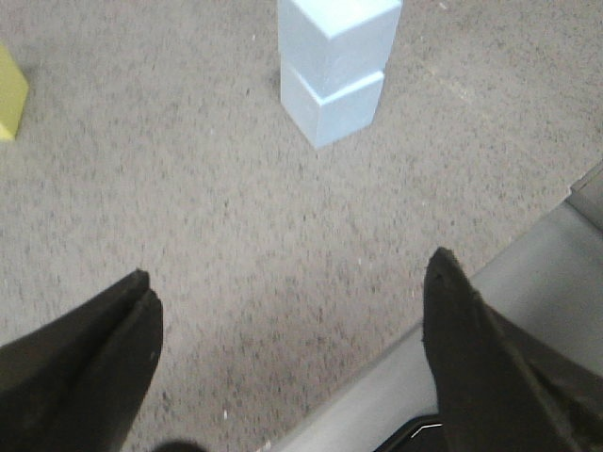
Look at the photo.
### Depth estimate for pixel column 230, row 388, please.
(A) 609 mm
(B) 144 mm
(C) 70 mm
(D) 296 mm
D

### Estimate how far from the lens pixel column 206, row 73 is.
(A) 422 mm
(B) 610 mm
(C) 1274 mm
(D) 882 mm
A

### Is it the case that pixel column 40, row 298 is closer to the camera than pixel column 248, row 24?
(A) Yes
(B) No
A

